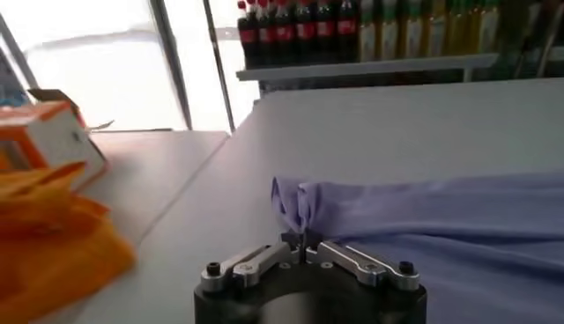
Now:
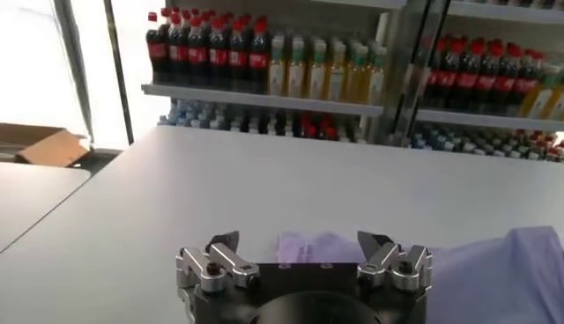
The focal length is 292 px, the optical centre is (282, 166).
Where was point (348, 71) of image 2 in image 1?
[451, 19]
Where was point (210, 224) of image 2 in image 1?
[353, 162]
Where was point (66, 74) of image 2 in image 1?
[168, 80]
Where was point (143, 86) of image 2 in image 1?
[237, 73]
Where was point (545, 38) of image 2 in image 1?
out of view
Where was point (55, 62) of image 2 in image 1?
[159, 71]
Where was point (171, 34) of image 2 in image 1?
[259, 18]
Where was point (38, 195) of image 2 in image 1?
[190, 152]
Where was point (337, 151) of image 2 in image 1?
[468, 91]
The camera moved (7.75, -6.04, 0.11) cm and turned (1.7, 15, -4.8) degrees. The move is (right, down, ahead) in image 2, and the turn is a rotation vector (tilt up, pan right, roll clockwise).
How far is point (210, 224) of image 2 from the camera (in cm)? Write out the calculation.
Match in image 1: (353, 162)
Lens distortion: small
Without the rotation = (353, 162) rotated by (-1.7, -15, 4.8) degrees = (275, 173)
Parallax in x = 275 - 210 = 65 px
Pixels from centre = 275 - 282 = -7 px
Depth = (focal length * move right - pixels from centre * move ahead) / parallax = (292 * 7.75 - (-7) * 0.11) / 65 = (2263 - (-0.77)) / 65 = 2263.77 / 65 = 34.8 cm
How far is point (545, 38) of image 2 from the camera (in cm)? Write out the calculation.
Match in image 1: out of view, so can't triangulate
Depth ≈ 127.6 cm
